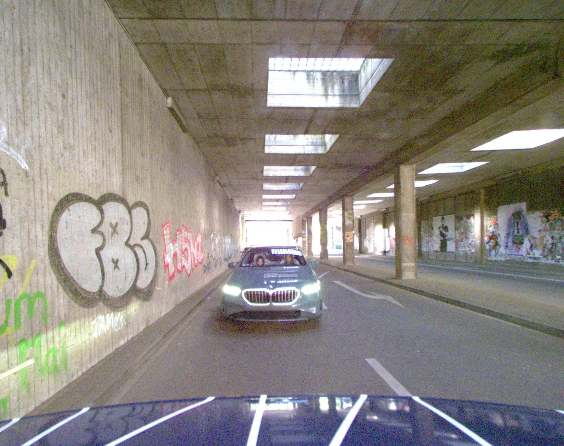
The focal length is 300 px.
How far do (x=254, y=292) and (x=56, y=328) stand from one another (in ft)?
9.54

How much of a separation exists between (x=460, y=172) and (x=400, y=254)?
7.65m

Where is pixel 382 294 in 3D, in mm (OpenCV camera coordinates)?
(3011, 2203, 9077)

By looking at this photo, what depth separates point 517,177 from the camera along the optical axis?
16.1 meters

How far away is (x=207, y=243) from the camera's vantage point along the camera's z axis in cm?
1151

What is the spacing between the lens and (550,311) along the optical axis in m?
6.36

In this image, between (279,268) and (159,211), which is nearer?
(159,211)

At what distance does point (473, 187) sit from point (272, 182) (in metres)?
12.7

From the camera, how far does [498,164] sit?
14.1 meters

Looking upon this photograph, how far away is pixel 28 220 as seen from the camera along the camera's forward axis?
258cm

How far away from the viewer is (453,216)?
70.4 ft

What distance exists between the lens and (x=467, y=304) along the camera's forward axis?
278 inches

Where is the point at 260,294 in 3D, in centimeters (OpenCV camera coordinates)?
(-40, 124, 504)

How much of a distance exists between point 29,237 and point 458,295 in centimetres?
916

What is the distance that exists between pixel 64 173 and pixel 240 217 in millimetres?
27227

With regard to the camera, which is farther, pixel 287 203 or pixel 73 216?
pixel 287 203

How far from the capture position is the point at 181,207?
310 inches

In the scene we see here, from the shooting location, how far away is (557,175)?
46.8 feet

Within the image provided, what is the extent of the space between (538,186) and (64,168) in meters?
18.9

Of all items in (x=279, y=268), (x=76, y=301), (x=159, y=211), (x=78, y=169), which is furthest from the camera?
(x=279, y=268)

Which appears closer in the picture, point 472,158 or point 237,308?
point 237,308

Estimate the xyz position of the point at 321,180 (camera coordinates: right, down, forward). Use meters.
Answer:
(1.95, -2.16, 15.64)

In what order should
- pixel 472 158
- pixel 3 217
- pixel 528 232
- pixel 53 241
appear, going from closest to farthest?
1. pixel 3 217
2. pixel 53 241
3. pixel 472 158
4. pixel 528 232
